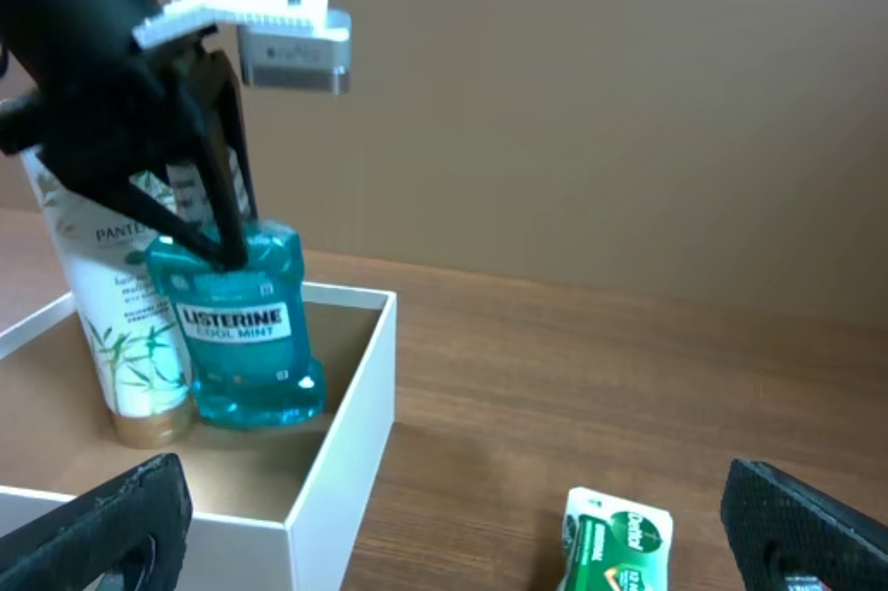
Prompt: In the camera's view, would moving the gripper a little to the left bring it sideways nearer to the bottle seen at x=259, y=386?
A) yes
B) no
Response: A)

Prompt: Suppose someone pokes the bottle seen at x=259, y=386 so it slides right in the picture; does it go away from the centre or toward the centre of the frame?
A) away from the centre
B) toward the centre
Response: B)

Prompt: Sweeping sideways from the photo's centre, which direction gets you to the white Pantene tube seen at x=128, y=324 before you hit the edge, left or right?
A) right
B) left
Response: B)

